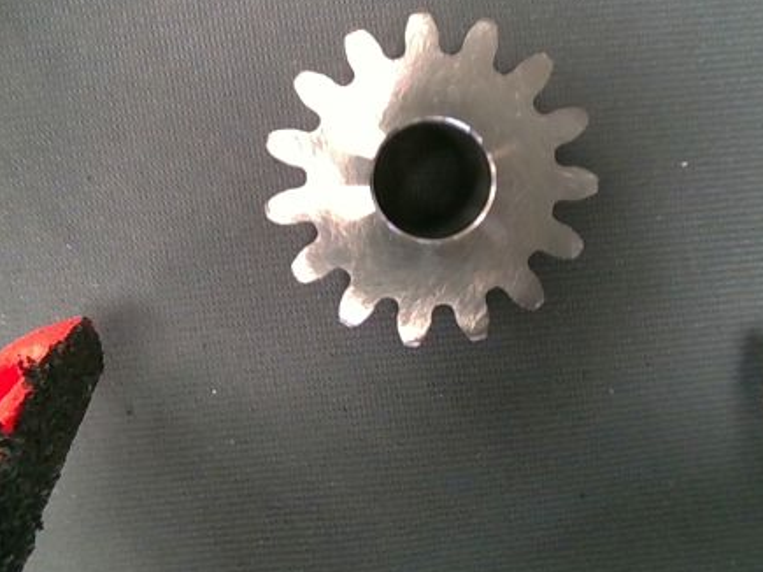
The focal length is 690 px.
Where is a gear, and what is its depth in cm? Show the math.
Location: (428, 193)
Endpoints: (412, 15), (443, 303)
Size in the image = sqrt((443 - 412)**2 + (303 - 15)**2) = 290 px
Actual size ~ 4.5 cm
Distance from the camera = focal length * actual size / size in the image = 690 * 4.5 / 290 = 10.7 cm
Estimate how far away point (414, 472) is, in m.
0.11
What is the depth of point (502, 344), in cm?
11.3
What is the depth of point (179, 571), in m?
0.11
